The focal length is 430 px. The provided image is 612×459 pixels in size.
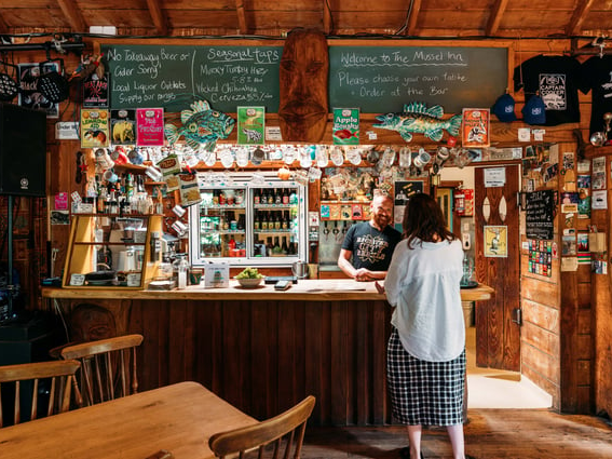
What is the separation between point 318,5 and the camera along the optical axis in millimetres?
3511

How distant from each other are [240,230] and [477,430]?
3.95 meters

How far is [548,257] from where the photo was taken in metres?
3.73

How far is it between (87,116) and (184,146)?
2.73ft

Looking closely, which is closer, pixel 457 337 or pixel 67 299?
pixel 457 337

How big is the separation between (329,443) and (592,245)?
2590mm

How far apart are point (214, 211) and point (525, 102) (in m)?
4.17

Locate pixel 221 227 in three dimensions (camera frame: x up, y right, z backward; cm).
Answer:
(3, -121, -615)

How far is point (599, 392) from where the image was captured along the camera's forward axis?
3435 mm

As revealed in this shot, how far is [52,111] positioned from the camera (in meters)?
3.46

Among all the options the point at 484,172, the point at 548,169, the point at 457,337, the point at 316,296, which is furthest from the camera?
the point at 484,172

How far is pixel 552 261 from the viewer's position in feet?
12.1

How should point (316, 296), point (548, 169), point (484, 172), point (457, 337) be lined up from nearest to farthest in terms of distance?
point (457, 337), point (316, 296), point (548, 169), point (484, 172)

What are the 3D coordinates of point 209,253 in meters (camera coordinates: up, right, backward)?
(-0.34, -1.38, -6.15)

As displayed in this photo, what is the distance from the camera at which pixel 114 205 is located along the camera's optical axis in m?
3.64

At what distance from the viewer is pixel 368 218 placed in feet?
19.2

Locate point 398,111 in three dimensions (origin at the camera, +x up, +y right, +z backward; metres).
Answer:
(0.96, 0.75, -3.51)

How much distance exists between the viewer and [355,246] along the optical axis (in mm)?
3989

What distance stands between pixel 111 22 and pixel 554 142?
3.77 metres

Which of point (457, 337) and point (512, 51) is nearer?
point (457, 337)

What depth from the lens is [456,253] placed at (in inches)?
94.9

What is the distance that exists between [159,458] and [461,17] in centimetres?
380
